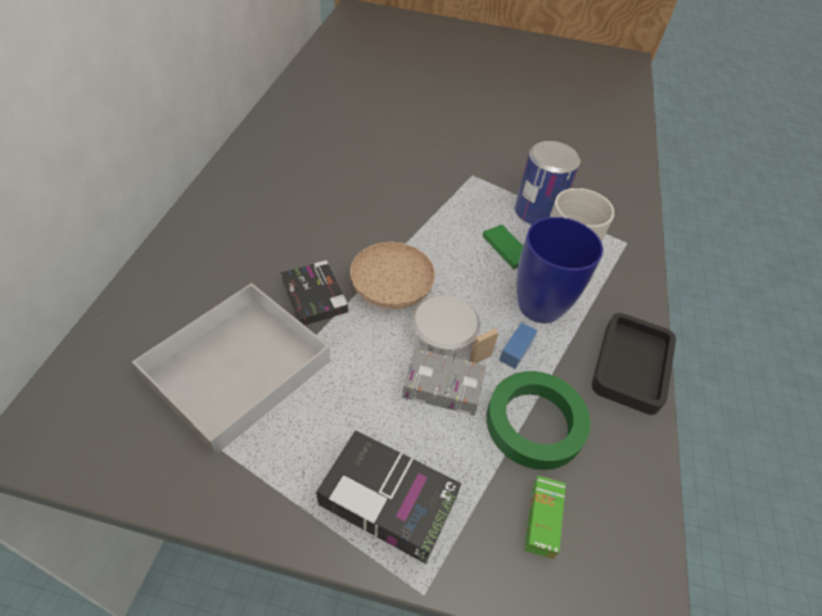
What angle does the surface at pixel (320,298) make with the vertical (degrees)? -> Approx. 90°
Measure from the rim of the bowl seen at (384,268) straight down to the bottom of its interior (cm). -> Approx. 3 cm
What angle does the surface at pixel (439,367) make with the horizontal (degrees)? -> Approx. 0°
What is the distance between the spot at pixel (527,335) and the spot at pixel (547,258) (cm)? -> Approx. 12 cm
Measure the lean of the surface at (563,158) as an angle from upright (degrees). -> Approx. 90°
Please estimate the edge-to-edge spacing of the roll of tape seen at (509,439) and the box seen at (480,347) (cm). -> Approx. 4 cm
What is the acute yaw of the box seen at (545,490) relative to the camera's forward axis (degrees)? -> Approx. 10°
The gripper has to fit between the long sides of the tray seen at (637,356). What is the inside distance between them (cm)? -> Approx. 7 cm
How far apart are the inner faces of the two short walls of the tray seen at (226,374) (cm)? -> Approx. 16 cm
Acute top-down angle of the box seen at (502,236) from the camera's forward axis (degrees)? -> Approx. 36°
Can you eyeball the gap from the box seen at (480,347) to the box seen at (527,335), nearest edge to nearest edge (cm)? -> Approx. 1 cm
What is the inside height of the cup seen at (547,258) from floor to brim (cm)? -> Approx. 12 cm
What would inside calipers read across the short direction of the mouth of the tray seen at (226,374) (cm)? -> Approx. 14 cm
